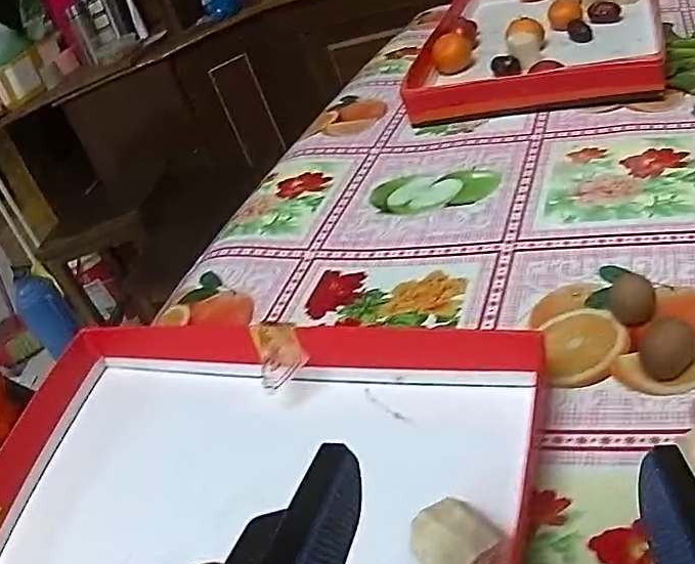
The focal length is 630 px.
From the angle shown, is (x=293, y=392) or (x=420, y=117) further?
(x=420, y=117)

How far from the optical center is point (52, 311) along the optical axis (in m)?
1.740

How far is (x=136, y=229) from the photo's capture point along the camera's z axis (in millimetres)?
1378

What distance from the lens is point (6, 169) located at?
6.263ft

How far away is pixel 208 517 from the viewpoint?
0.815 feet

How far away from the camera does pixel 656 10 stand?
0.445 meters

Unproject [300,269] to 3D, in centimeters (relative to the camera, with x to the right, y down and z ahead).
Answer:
(-2.8, -0.7, 37.8)

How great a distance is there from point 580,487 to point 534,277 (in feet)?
0.401

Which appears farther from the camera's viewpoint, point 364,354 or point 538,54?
point 538,54

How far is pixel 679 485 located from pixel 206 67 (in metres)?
1.511

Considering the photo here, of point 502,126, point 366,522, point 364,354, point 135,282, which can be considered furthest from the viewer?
point 135,282

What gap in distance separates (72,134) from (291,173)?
6.054 feet

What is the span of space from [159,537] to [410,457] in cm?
11.6

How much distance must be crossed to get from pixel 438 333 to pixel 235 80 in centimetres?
136.8

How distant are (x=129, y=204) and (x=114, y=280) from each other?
1.272 ft

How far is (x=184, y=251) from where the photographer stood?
3.834 ft

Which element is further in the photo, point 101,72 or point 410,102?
point 101,72

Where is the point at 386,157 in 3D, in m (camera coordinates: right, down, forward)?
(0.027, -0.091, 0.459)

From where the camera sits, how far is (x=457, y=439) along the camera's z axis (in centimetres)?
23.7

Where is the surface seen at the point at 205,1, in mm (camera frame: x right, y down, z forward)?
(-375, -668, 1410)

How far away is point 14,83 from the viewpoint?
1662 mm

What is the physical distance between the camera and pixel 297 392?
0.945 feet

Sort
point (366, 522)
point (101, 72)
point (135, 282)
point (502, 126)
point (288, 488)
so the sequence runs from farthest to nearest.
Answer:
point (101, 72) → point (135, 282) → point (502, 126) → point (288, 488) → point (366, 522)
